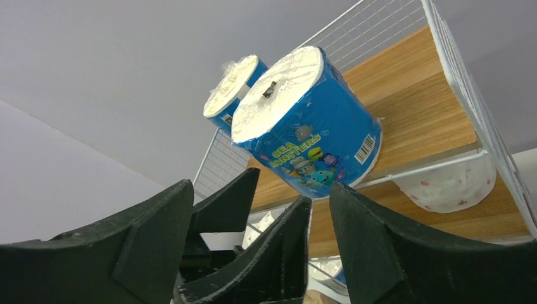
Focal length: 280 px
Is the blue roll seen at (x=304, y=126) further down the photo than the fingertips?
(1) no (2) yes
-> 1
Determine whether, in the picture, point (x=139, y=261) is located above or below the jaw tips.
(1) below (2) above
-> 1
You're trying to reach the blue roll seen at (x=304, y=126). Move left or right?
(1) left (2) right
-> 2
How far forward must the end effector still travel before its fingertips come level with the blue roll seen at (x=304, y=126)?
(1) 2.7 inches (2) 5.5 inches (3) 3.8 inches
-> 1
